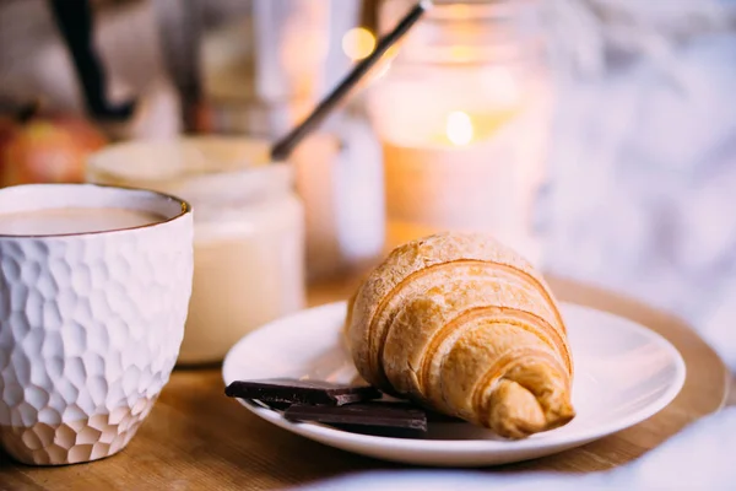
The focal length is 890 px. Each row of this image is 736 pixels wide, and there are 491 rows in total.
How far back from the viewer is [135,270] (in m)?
0.47

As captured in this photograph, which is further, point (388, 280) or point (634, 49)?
point (634, 49)

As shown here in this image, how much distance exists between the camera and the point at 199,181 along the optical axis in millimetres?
650

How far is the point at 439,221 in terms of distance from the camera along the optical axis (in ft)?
2.67

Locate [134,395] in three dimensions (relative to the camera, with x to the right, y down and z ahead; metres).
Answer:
(-0.13, 0.08, 0.50)

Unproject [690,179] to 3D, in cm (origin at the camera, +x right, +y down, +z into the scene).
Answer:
(38, -8, 106)

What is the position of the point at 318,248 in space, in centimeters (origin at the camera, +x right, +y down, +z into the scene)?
(-5, 0, 88)

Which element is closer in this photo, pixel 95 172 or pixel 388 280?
pixel 388 280

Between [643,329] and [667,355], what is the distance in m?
0.05

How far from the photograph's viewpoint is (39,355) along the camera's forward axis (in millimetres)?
459

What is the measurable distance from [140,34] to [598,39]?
55 centimetres

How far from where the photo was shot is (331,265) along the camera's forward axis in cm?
89

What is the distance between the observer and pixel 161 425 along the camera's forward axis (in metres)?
0.56

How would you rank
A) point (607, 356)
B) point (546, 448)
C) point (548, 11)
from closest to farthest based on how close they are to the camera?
point (546, 448) < point (607, 356) < point (548, 11)

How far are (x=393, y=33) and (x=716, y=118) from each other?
1.90 ft

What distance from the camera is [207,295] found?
0.66 meters

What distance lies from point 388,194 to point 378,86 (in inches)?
5.1

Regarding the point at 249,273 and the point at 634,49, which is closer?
the point at 249,273

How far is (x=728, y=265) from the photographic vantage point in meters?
1.04

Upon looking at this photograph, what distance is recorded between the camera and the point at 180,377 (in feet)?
2.12

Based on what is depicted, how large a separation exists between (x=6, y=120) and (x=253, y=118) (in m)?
0.37

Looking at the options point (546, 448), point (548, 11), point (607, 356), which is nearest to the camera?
point (546, 448)

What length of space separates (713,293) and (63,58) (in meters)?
0.83
